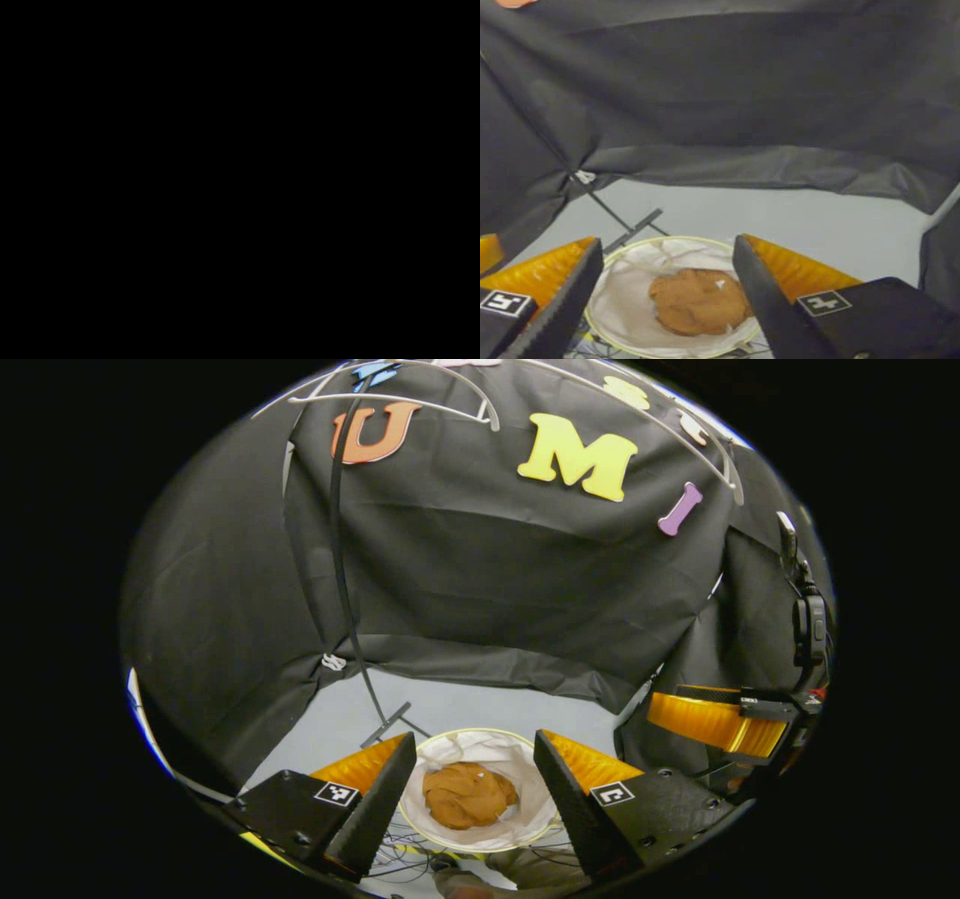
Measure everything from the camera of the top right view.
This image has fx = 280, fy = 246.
From the look of it, point (616,176) is 46 in from the camera.
The vector from point (561,277) to point (787,39) has a length of 28 in.
Comparing how far point (561,277) and point (523,324) are from the camera, the nearer is point (523,324).
Out of point (627,165) and point (608,29), the one further from the camera is point (627,165).
